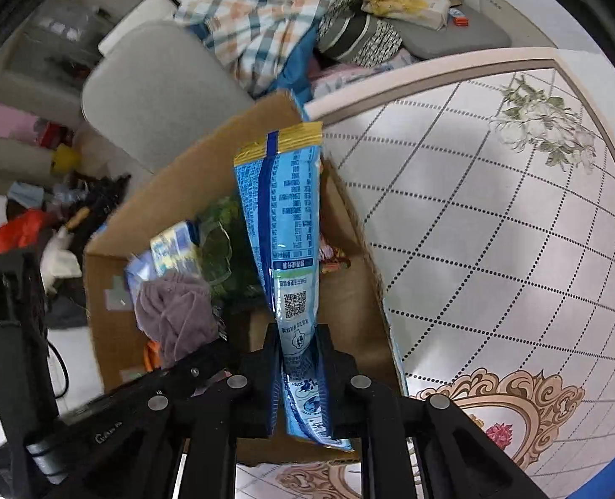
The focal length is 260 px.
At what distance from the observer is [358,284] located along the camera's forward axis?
8.72 inches

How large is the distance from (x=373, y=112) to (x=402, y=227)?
128 millimetres

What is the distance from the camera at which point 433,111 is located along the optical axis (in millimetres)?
222

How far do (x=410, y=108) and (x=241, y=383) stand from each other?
28.1cm

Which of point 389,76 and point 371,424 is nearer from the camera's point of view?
point 371,424

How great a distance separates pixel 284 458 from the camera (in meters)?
0.12

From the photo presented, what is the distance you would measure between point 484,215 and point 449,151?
70 mm

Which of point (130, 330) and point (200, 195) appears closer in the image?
point (200, 195)

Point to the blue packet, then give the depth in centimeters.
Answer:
[284,232], 9.9 centimeters

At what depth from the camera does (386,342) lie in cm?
20.4

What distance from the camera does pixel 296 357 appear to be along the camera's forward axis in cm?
10.5

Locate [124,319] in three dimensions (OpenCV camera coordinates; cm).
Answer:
(-24.4, 9.0, 27.3)

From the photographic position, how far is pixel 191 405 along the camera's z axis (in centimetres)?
6.3

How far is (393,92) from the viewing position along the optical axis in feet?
0.77

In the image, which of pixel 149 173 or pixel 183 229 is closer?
pixel 183 229

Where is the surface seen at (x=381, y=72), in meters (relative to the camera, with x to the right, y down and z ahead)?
(0.232, -0.542, 0.632)

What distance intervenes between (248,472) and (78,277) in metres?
1.48

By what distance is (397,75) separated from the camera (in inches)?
9.19

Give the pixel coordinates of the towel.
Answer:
(175, 312)
